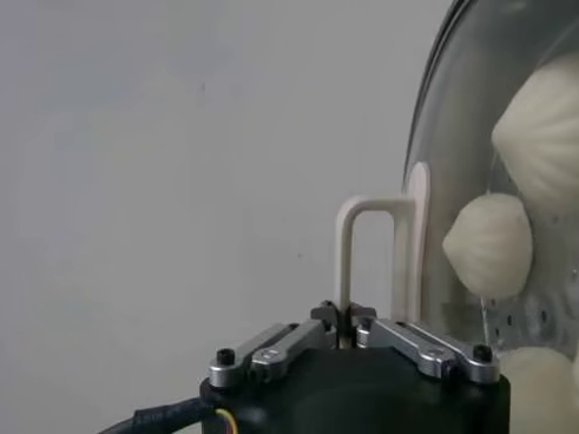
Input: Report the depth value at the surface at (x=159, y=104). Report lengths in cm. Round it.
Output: The camera is 51 cm from the surface at (x=159, y=104).
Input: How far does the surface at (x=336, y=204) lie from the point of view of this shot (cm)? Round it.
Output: Around 52 cm.
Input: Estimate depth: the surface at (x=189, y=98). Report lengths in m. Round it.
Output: Approximately 0.51 m.
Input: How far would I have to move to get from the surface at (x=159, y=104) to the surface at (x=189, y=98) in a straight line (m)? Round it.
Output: About 0.04 m.
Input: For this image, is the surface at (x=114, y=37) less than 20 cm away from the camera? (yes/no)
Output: No.
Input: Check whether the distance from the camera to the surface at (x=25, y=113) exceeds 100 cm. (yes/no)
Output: No.
